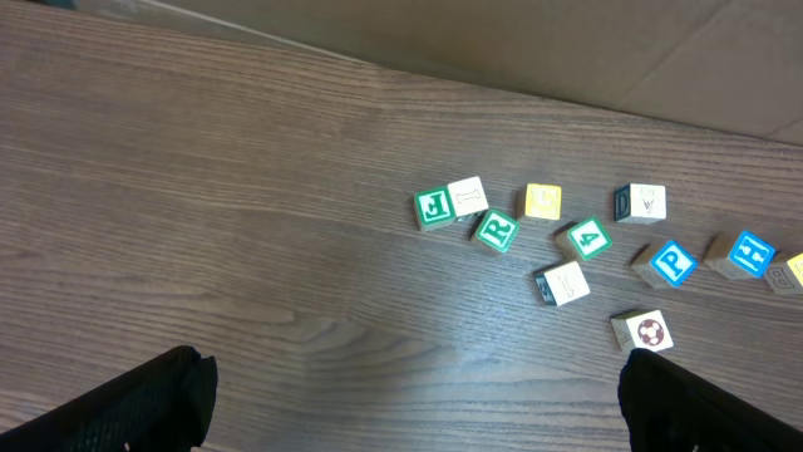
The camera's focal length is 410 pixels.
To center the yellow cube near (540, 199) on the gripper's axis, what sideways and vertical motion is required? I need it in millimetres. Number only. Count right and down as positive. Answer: 120, 63
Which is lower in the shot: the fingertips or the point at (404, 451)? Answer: the point at (404, 451)
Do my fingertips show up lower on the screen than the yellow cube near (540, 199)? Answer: yes
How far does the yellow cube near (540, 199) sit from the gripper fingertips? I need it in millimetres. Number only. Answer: 293
